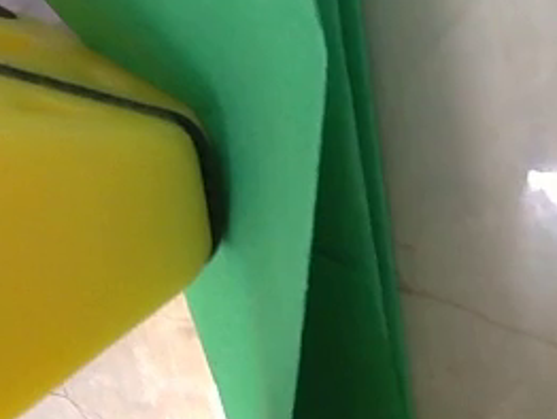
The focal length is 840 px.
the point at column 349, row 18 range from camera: 0.067 metres
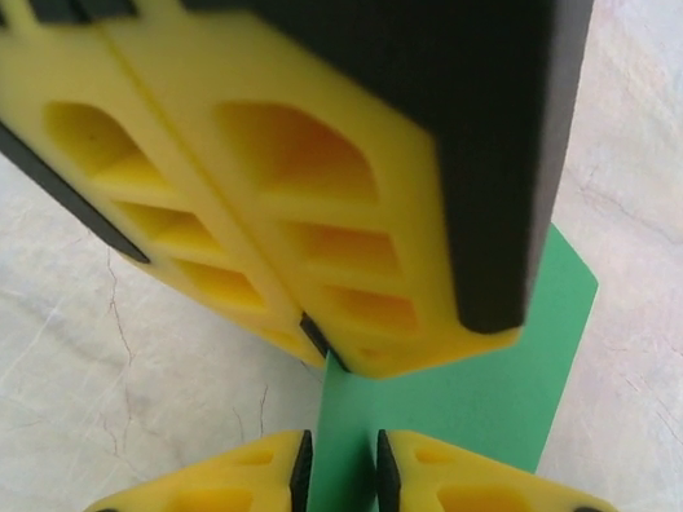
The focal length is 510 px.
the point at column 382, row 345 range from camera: 0.061 metres
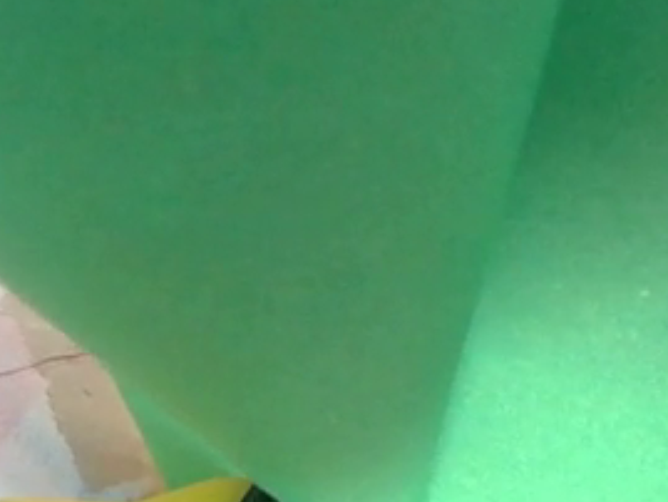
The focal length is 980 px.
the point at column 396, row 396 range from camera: 0.084 metres
